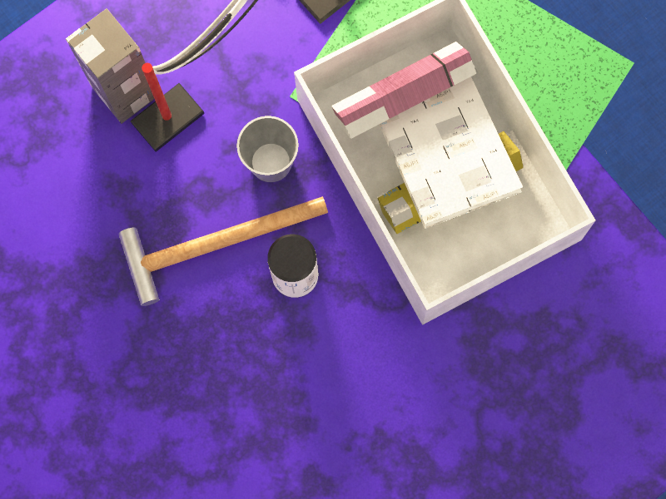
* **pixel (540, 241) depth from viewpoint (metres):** 2.0
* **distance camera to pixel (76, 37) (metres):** 1.9
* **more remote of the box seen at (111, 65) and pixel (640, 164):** pixel (640, 164)
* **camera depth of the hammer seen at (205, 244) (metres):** 2.0
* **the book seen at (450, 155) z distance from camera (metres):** 2.0
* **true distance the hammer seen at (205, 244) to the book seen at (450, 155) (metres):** 0.4
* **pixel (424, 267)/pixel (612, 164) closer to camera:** pixel (424, 267)
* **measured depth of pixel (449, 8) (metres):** 2.0
